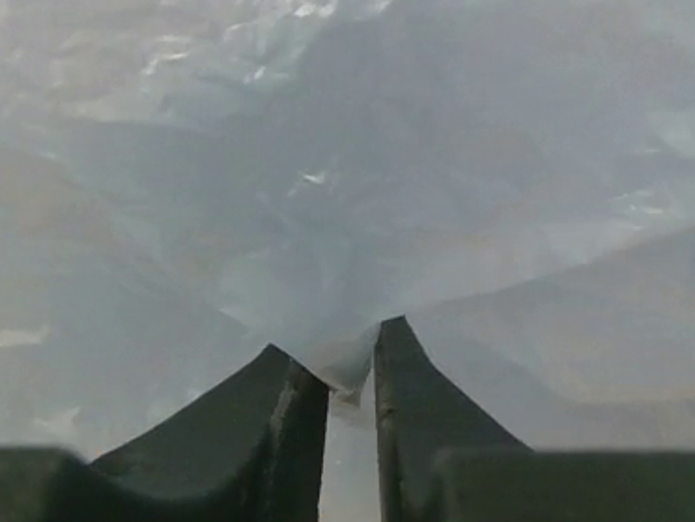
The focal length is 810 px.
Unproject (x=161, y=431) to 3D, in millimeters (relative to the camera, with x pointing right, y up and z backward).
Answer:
(-20, -18, -89)

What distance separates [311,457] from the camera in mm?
117

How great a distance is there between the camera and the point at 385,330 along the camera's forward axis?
0.414ft

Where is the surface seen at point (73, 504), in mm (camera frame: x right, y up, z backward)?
(-13, -11, -39)

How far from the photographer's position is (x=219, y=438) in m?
0.085

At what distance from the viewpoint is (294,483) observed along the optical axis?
98mm

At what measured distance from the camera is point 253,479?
0.074 m

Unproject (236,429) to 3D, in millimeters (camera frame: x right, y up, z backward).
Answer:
(-12, -18, -88)

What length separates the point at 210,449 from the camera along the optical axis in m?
0.082

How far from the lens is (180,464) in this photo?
7.7 centimetres

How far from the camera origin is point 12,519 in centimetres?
3.4

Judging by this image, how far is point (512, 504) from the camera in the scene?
0.110 feet
